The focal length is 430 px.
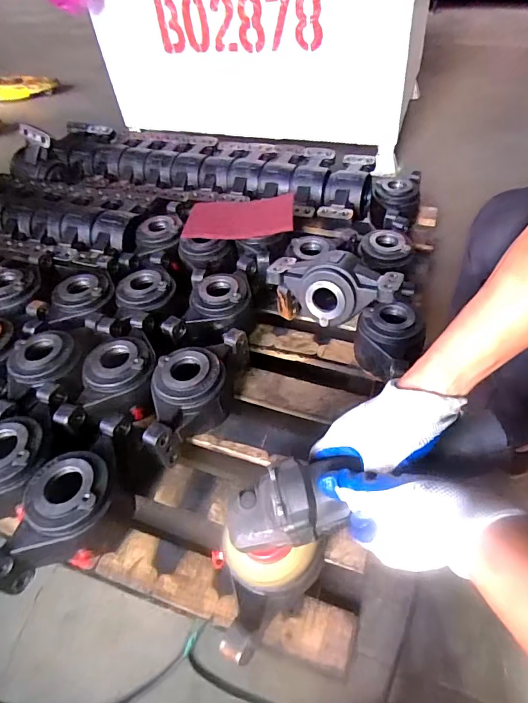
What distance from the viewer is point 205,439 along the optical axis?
676mm

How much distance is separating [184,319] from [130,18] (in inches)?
42.43

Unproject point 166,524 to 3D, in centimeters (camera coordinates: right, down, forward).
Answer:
(-15.0, 27.0, 69.6)

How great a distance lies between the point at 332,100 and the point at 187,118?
54.2cm

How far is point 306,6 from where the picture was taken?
1.134 m

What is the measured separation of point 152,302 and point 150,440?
0.939ft

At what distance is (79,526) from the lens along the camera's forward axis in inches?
20.88

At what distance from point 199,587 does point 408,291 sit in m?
0.567

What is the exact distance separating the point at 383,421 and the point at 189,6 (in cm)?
138.0

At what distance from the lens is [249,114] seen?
1568 millimetres

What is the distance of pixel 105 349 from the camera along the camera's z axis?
2.278ft

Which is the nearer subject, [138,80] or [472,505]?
[472,505]

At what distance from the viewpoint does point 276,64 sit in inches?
51.85

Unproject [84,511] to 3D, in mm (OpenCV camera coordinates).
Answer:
(-211, 188, 532)

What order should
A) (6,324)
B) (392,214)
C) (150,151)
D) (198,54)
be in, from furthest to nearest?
(198,54) > (150,151) > (392,214) > (6,324)

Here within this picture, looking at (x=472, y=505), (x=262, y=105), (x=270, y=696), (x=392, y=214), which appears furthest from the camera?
(x=262, y=105)

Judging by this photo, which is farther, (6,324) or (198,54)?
(198,54)

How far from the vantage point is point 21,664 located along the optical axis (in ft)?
1.971

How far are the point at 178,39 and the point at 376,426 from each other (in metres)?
1.407

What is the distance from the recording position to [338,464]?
40.3 centimetres

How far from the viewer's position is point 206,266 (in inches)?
34.27

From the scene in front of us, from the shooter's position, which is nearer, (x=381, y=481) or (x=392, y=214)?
(x=381, y=481)

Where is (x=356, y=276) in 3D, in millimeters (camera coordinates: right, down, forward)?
(159, -129, 707)
